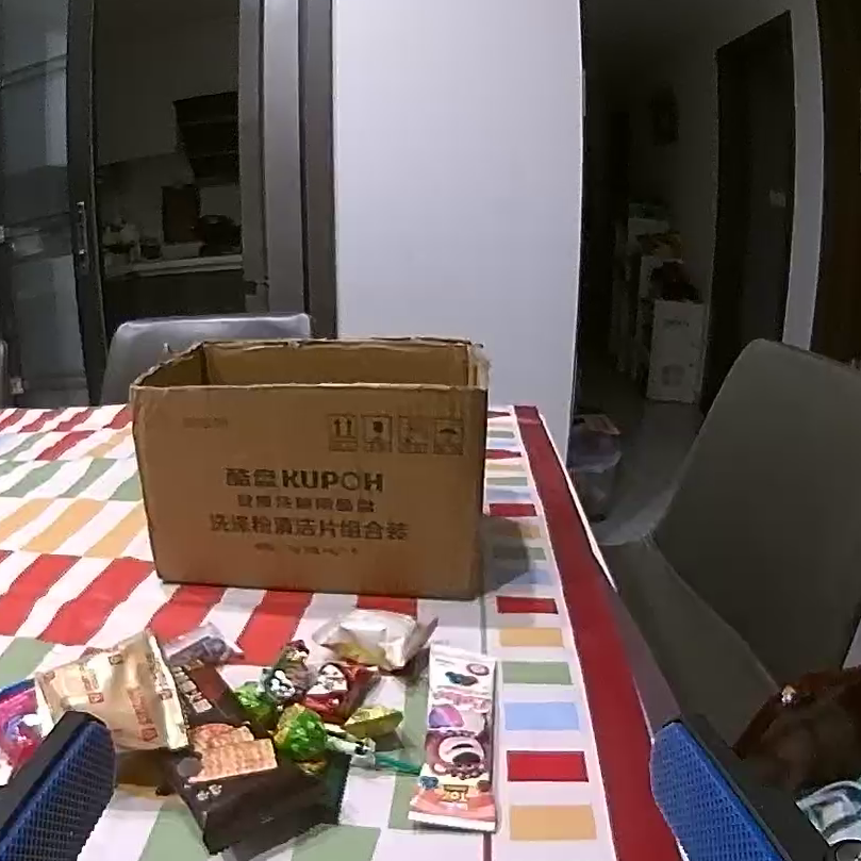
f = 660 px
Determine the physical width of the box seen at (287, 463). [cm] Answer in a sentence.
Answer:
Width-wise, the box seen at (287, 463) comes in at 22.6cm.
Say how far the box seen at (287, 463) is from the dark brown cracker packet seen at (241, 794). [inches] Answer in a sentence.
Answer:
The real-world distance between the box seen at (287, 463) and the dark brown cracker packet seen at (241, 794) is approximately 8.4in.
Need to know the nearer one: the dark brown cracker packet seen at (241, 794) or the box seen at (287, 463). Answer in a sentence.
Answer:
Comparing the dark brown cracker packet seen at (241, 794) and the box seen at (287, 463), the smaller distance from the camera belongs to the dark brown cracker packet.
